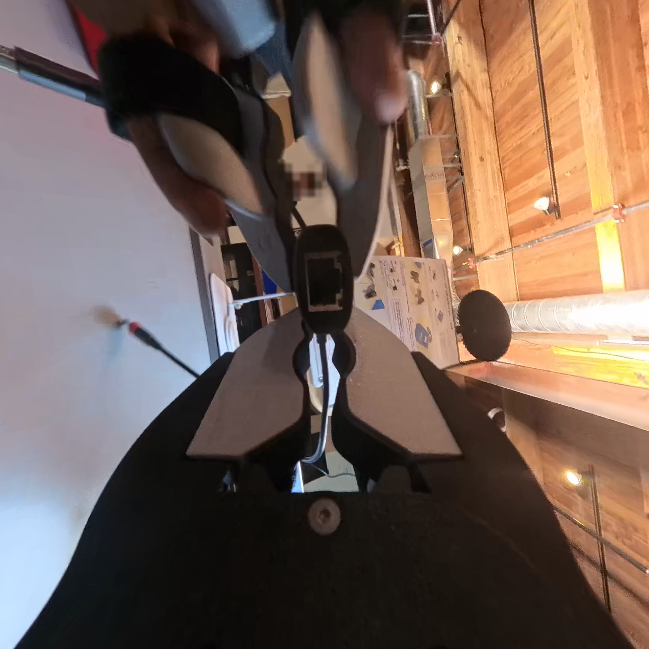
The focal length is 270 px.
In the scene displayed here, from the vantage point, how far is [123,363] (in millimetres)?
193

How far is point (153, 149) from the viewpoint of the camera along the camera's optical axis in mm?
90

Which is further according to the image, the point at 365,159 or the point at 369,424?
the point at 365,159

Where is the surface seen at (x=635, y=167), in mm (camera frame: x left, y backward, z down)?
(-2114, -1850, -1065)

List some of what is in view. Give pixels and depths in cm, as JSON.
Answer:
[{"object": "black oval-ended adapter", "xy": [323, 277], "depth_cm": 9.0}]

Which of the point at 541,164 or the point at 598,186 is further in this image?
the point at 541,164

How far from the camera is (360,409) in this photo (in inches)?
2.93

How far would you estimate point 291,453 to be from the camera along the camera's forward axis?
0.072 m

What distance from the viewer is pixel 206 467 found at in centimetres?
6.1

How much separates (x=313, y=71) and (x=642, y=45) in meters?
3.350

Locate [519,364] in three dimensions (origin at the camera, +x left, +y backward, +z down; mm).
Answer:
(-1829, -2552, 375)

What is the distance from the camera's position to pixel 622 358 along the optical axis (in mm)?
1757

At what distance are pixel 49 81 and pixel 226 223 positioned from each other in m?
0.086

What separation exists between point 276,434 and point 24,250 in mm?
160

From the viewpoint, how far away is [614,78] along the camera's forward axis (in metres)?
1.843

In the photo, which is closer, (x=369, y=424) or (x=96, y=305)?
(x=369, y=424)

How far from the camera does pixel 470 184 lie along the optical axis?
122.56 inches

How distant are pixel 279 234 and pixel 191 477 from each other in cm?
9.2
